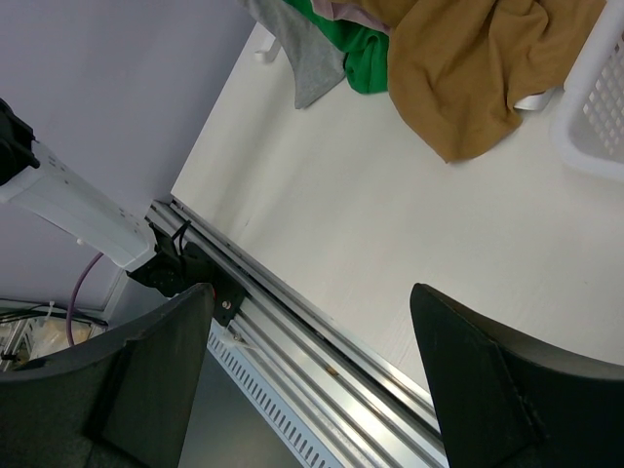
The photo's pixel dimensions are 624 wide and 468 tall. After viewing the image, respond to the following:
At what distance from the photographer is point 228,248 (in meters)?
0.68

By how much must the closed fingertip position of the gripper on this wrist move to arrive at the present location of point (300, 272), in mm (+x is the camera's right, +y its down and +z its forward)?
(-20, 29, 398)

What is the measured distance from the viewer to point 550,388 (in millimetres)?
61

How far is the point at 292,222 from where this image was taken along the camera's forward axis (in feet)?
1.91

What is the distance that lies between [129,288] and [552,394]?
0.90 metres

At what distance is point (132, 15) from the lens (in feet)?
2.26

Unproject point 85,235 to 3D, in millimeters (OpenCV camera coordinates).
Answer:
(-280, -3, 460)

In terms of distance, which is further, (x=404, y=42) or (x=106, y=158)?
(x=106, y=158)

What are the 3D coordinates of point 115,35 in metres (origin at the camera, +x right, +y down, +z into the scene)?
(-0.365, -0.369, 0.687)

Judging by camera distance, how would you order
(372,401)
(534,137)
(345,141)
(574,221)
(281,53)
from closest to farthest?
(574,221)
(534,137)
(372,401)
(345,141)
(281,53)

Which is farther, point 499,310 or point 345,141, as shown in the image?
point 345,141

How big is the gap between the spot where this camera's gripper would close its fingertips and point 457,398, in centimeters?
6.7

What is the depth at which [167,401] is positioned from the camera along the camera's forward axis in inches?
3.97

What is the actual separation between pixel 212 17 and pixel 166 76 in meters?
0.16

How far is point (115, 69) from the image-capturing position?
70.9 cm

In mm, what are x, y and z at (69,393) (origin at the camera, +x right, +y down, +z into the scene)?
(-40, 25, 61)

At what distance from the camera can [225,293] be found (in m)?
0.62

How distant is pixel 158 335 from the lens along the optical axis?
0.10 m

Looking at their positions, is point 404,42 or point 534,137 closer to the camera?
point 534,137

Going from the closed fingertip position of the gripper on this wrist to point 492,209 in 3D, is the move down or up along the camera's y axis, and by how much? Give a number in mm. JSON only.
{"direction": "up", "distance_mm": 51}

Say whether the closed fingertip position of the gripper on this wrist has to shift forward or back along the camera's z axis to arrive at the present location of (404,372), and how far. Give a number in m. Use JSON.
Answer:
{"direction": "forward", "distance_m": 0.270}

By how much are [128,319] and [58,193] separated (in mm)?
464

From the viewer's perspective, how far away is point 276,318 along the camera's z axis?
1.830 feet

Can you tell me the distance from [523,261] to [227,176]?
1.719 ft

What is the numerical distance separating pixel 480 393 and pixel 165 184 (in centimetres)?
88.5

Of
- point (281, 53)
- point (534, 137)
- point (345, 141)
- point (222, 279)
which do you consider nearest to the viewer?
point (534, 137)

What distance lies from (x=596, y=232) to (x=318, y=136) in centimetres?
38.8
